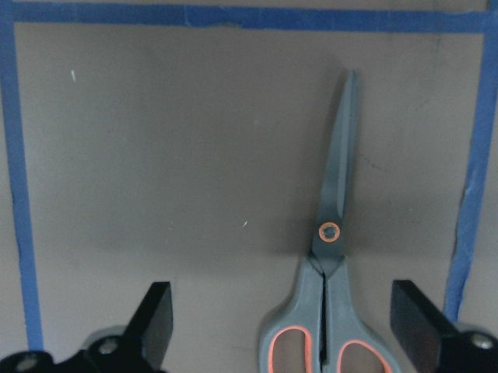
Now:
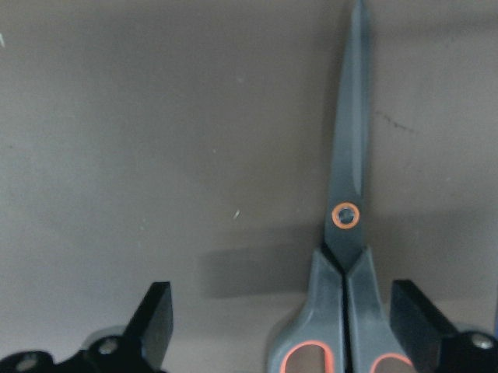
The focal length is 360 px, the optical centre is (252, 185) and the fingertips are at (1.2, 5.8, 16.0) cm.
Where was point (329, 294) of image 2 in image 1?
[312, 290]
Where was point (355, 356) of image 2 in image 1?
[329, 340]
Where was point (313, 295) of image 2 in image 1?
[299, 291]
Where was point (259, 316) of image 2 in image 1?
[255, 305]
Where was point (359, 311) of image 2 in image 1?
[334, 306]
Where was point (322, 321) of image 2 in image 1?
[305, 311]
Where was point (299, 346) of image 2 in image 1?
[285, 330]
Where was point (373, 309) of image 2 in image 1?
[345, 305]
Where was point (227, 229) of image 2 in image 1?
[236, 235]
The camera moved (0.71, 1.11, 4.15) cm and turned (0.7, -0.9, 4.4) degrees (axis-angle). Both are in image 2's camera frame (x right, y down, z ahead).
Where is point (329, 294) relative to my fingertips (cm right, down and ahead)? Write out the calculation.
Same point in image 1: (312, 290)
Lens distortion: small
With the camera's turn undone = (312, 290) rotated by (-0.7, 0.9, -4.4) degrees = (326, 290)
Parallax in y = 290 - 294 = -4 px, too small to triangulate
Depth ~ 14.5 cm
Right of the camera = (x - centre x) * depth / focal length = (329 - 252) * 14.5 / 360 = 3.1 cm
Down from the camera = (y - centre y) * depth / focal length = (294 - 185) * 14.5 / 360 = 4.4 cm
Offset = (right, down, depth) - fingertips = (3.1, 4.4, 14.5) - (1.2, 5.8, 16.0) = (1.9, -1.4, -1.5) cm
Would the fingertips close on that exact spot? maybe
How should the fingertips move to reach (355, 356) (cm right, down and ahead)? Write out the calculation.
Same point in image 1: (329, 340)
Lens distortion: small
With the camera's turn undone = (329, 340) rotated by (-0.7, 0.9, -4.4) degrees = (347, 339)
Parallax in y = 339 - 356 = -17 px
Pixels from centre = 339 - 185 = 154 px
Depth = (focal length * move down - pixels from centre * move ahead) / parallax = (360 * 1.11 - 154 * 4.15) / (-17) = (399.6 - 639.1) / (-17) = -239.5 / (-17) = 14.1 cm
Right of the camera = (x - centre x) * depth / focal length = (355 - 252) * 14.1 / 360 = 4.0 cm
Down from the camera = (y - centre y) * depth / focal length = (356 - 185) * 14.1 / 360 = 6.7 cm
Offset = (right, down, depth) - fingertips = (4.0, 6.7, 14.1) - (1.2, 5.8, 16.0) = (2.8, 0.9, -1.9) cm
Would the fingertips close on that exact spot? maybe
